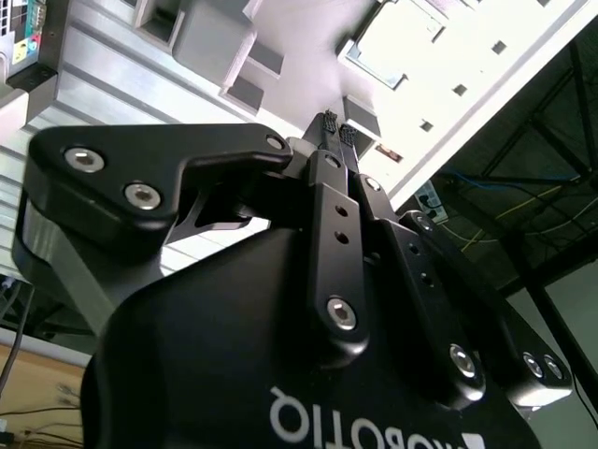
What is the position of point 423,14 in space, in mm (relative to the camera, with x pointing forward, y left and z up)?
(260, -90, 148)

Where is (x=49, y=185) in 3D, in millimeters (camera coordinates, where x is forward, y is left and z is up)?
(69, 46, 7)

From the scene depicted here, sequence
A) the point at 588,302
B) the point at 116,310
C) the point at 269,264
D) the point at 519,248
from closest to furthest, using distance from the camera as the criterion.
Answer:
the point at 116,310
the point at 269,264
the point at 588,302
the point at 519,248

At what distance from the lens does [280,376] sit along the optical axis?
0.063m

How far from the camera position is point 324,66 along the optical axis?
0.297m

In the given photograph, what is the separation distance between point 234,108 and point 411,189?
19.0 centimetres

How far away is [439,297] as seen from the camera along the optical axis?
0.297 feet

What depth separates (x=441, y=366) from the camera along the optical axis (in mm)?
73

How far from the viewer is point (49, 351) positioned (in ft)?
2.996

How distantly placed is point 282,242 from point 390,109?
269 mm

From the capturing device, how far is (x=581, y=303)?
1.125 metres

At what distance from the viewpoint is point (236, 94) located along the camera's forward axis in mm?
283

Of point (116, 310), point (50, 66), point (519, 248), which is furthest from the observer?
point (519, 248)

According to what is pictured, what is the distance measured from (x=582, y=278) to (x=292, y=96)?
1246 mm

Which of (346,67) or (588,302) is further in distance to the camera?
(588,302)

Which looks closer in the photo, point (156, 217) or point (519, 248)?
point (156, 217)

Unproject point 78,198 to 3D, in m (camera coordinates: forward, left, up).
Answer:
(0.069, 0.041, 0.005)

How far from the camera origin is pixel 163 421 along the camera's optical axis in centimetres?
4.9

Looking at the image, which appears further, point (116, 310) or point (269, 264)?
point (269, 264)

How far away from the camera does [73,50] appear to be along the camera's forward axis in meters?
0.289

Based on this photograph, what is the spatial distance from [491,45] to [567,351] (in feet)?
3.766

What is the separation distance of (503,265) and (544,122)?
667mm

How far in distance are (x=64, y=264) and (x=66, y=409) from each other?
1.237m
